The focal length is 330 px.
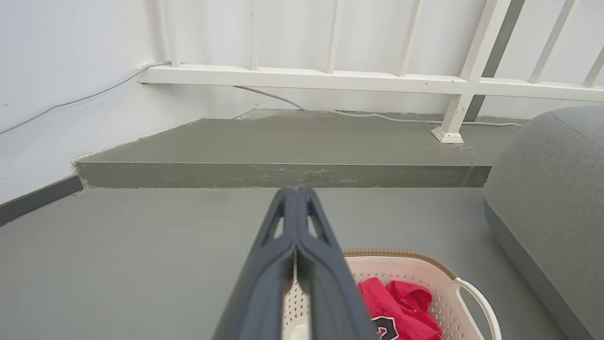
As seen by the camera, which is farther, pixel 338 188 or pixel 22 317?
pixel 338 188

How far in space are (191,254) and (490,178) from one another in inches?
26.02

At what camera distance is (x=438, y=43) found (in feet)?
3.642

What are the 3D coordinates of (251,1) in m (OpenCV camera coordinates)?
(-0.114, -0.383, 0.742)

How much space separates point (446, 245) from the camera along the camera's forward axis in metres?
0.747

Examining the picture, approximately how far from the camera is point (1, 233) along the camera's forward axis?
2.117 feet

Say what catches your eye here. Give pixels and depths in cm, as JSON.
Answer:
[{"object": "basket", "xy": [453, 323], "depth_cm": 48.8}]

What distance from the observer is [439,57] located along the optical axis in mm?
1136

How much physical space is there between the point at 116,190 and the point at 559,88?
4.091 ft

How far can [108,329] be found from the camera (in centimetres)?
51.4

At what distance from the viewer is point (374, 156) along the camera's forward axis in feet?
2.955

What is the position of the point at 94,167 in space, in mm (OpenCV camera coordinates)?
(-506, -7, 761)

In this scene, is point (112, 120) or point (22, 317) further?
point (112, 120)

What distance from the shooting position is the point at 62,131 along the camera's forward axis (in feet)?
2.276

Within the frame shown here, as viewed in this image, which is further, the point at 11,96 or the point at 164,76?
the point at 164,76

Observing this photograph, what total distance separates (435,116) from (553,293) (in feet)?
2.402

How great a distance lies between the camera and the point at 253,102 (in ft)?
3.647

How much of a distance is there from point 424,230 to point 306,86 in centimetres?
45.9
